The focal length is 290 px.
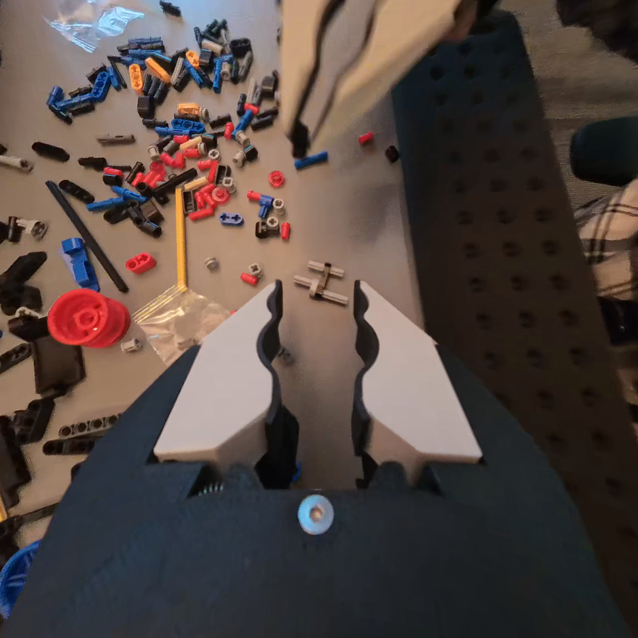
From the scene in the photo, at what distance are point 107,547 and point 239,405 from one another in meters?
0.03

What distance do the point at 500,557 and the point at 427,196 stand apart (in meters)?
0.18

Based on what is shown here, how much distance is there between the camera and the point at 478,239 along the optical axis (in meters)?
0.17

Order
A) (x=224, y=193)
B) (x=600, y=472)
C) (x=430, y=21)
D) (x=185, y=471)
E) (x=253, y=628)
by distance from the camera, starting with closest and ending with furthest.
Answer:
(x=253, y=628)
(x=185, y=471)
(x=430, y=21)
(x=600, y=472)
(x=224, y=193)

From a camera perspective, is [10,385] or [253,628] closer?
[253,628]

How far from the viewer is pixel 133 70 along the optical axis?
208 millimetres

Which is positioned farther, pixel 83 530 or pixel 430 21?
pixel 430 21

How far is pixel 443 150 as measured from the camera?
0.601ft

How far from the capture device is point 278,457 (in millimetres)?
157

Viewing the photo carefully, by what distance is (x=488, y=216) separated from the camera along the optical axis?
0.17 m

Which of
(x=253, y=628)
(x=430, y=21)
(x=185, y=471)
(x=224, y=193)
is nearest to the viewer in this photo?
(x=253, y=628)

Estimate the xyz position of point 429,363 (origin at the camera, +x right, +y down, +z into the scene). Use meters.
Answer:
(0.033, 0.013, 0.086)

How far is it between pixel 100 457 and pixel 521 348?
0.18 m

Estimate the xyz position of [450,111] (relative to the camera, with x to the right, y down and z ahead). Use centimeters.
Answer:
(8.8, -13.9, 18.9)

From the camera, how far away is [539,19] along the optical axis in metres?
1.19

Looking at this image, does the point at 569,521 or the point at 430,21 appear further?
the point at 430,21

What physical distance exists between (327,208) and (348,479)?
6.56 inches

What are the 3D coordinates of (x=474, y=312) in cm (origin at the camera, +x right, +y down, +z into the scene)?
(8.7, -0.4, 16.1)

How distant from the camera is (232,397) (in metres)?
0.07

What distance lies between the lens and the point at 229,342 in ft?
0.31

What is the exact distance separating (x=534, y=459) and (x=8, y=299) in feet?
0.83

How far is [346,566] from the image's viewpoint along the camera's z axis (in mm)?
44

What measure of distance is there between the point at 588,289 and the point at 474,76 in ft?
0.53
